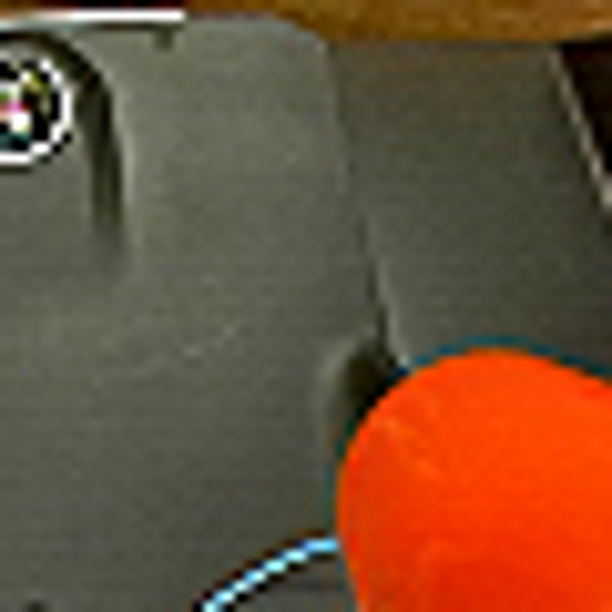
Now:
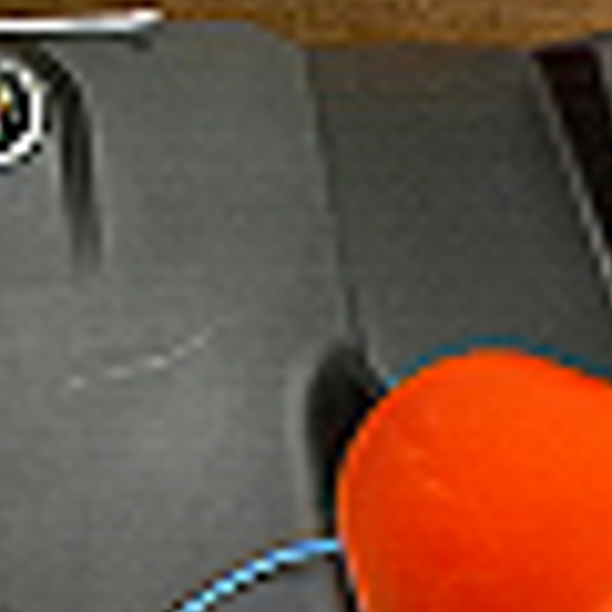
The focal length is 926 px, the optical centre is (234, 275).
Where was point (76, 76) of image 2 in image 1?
[105, 73]
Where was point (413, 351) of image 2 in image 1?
[437, 345]
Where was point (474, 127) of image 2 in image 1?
[497, 121]
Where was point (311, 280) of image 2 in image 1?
[336, 274]
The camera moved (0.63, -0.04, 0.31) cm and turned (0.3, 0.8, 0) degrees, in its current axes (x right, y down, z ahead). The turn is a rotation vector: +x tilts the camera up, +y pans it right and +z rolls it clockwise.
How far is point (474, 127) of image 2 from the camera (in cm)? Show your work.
Match in image 1: (497, 121)
Lens distortion: small
Without the rotation = (497, 121) rotated by (-0.3, -0.8, 0) degrees = (483, 127)
Shift in x = 483 − 474 = 9 px, too small to triangulate
Estimated depth ≈ 57.8 cm
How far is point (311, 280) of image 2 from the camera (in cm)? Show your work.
Match in image 1: (336, 274)
Lens distortion: small
Without the rotation = (336, 274) rotated by (-0.3, -0.8, 0) degrees = (323, 279)
Shift in x = 323 − 311 = 12 px
Pixels from centre = 323 − 234 = 89 px
Depth = (focal length × move right − pixels from centre × move ahead) / shift = (926 × 0.63 − 89 × 0.31) / 12 = (583.38 − 27.59) / 12 = 555.79 / 12 = 46.3 cm
